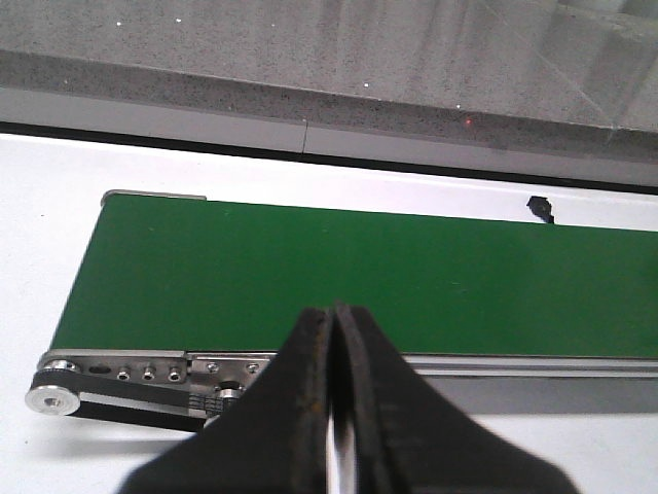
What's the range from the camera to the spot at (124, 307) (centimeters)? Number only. 32.3
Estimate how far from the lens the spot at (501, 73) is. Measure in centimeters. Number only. 70.5
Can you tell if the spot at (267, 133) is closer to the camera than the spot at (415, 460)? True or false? false
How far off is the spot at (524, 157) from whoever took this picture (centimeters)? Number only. 64.5
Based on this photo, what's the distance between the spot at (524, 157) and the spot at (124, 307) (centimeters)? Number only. 51.6
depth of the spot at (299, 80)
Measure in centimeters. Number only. 57.0
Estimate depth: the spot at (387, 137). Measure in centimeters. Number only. 60.8
